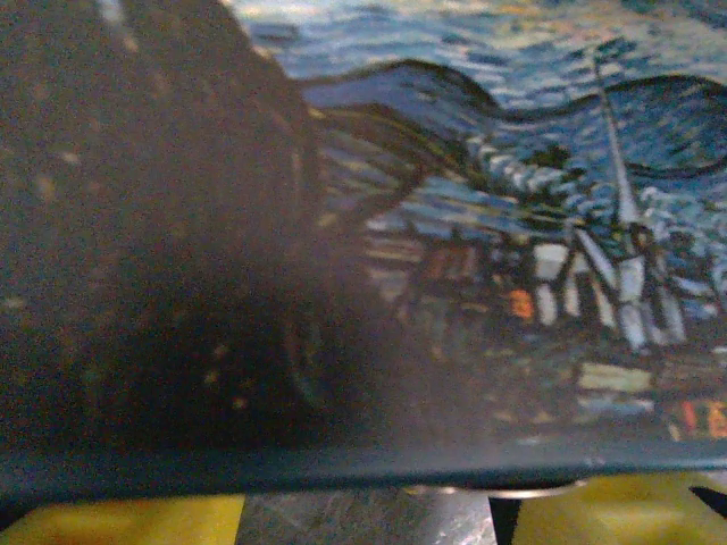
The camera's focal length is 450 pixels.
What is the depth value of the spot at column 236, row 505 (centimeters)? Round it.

9 cm

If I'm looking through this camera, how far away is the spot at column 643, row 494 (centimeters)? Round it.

6 cm

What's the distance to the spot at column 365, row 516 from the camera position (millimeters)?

101 mm

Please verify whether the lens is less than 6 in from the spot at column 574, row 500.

yes

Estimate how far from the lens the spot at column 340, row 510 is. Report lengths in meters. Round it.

0.10 m

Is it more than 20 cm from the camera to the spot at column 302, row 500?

no

